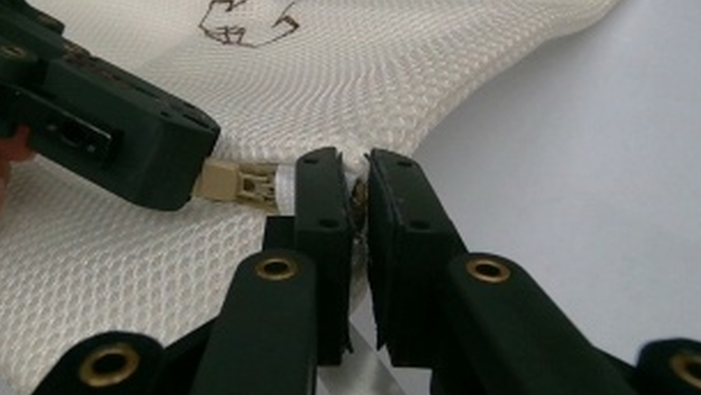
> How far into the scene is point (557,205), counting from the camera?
Around 20.0 centimeters.
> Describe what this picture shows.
A dark gripper's jaws are at the edge of a white mesh fabric item on a pale surface, with a second dark gripper-like part at the left next to a small beige piece.
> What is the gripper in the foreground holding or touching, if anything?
Its jaws are at the edge of the white mesh fabric, near a small beige zipper-like piece.
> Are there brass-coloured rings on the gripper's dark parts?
Yes, there are brass-coloured rings on the gripper's dark parts.
